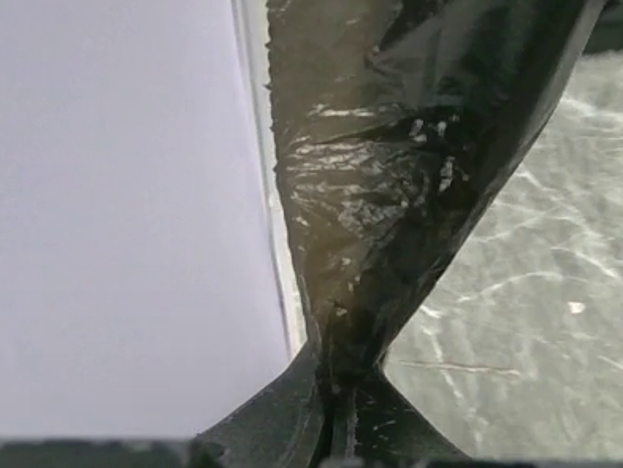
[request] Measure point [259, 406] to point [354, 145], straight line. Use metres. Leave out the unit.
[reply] 0.047
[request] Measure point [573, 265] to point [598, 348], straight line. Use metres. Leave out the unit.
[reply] 0.056
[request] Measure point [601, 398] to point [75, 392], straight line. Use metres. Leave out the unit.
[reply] 0.376
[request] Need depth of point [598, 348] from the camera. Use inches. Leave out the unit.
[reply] 15.1
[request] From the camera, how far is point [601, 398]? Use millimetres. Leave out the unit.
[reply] 383
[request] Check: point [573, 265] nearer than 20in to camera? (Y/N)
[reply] Y
